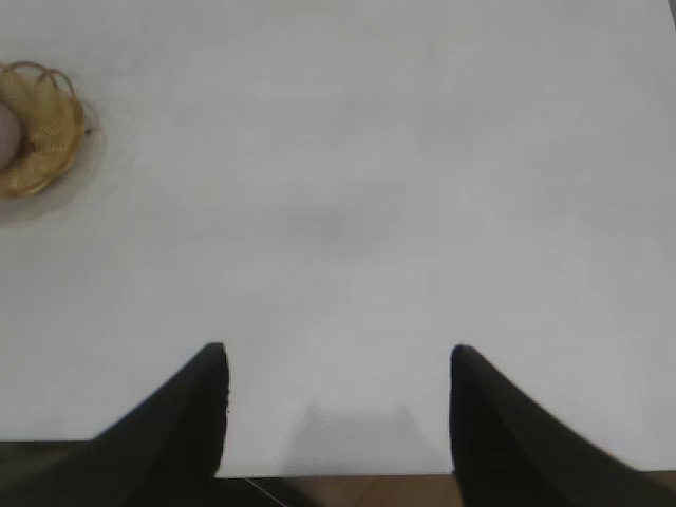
which farther the spot at pixel (90, 416) vs the spot at pixel (317, 81): the spot at pixel (317, 81)
the basket distance to camera: 40.9 cm
depth reading for the spot at pixel (56, 134): 40.7 cm
